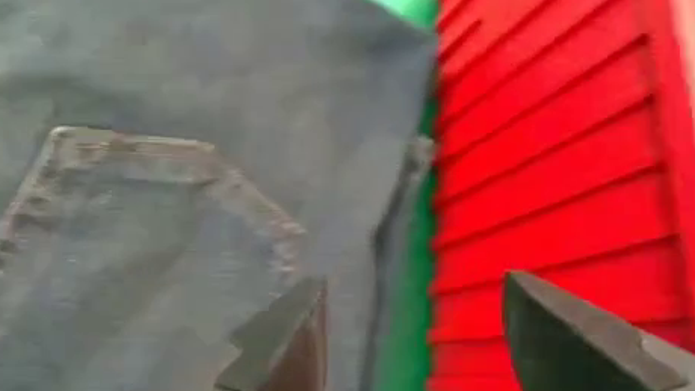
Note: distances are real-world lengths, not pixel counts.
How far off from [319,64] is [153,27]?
0.097 metres

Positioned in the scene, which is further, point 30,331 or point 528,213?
point 528,213

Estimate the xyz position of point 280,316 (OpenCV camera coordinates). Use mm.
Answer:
(-11, 20, 81)

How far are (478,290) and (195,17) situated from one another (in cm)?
21.9

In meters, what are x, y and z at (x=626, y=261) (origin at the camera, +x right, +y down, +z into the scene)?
(0.111, 0.026, 0.190)

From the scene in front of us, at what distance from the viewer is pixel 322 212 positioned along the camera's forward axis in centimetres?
27.3

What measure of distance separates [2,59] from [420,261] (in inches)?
10.03

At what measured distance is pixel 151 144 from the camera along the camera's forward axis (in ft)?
0.769

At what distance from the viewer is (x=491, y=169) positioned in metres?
0.296

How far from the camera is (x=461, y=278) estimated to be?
0.301m

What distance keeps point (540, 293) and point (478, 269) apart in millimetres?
205

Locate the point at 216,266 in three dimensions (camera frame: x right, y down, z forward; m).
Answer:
(-0.062, 0.034, 0.233)

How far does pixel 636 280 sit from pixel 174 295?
0.191 meters

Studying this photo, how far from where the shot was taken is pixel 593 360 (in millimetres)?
67

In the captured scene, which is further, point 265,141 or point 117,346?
point 265,141

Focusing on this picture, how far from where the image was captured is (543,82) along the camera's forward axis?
26.5cm

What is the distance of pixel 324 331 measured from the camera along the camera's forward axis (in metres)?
0.096

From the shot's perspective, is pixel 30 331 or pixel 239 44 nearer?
pixel 30 331

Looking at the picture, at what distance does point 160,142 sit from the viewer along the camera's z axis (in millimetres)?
237

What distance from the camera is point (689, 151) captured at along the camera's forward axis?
168 mm
